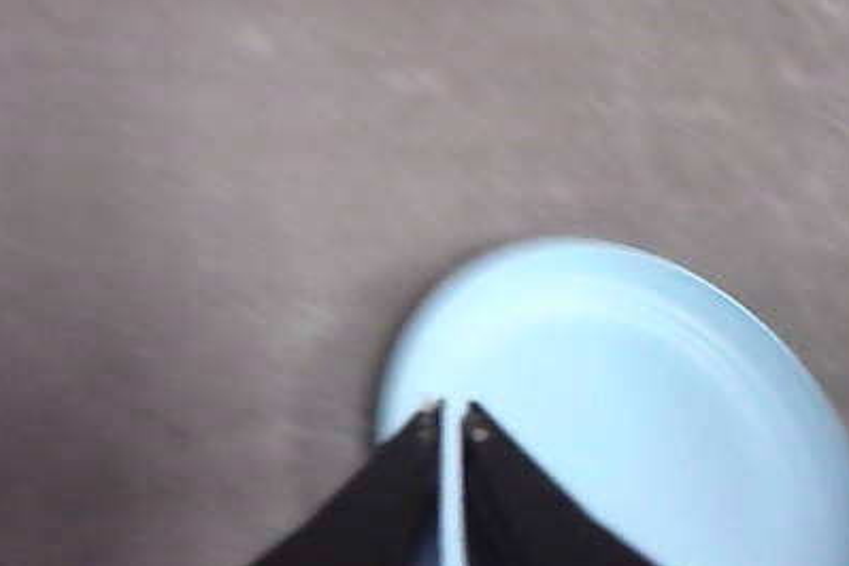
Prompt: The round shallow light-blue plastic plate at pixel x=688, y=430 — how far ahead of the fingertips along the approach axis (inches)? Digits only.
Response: 9.8

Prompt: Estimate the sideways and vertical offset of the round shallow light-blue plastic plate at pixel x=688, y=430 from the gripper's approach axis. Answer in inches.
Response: 3.9 to the right and 5.8 down

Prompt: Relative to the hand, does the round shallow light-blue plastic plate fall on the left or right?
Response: right

